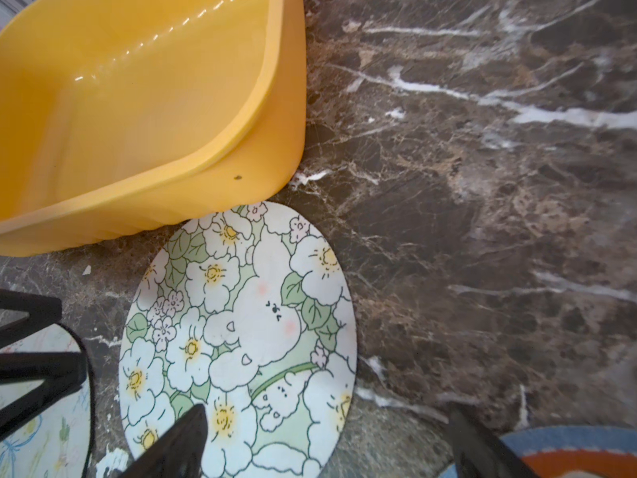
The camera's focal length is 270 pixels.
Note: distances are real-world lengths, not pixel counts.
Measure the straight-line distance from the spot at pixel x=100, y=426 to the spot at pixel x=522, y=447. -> ~25.8 cm
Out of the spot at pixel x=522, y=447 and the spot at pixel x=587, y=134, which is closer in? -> the spot at pixel x=522, y=447
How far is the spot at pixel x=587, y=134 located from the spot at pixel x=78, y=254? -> ~38.9 cm
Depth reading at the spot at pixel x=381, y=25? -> ~20.2 cm
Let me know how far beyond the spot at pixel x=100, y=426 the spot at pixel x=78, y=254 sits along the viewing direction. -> ~6.4 cm
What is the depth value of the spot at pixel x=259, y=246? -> ~18.5 cm
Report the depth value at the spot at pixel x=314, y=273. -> ~16.5 cm
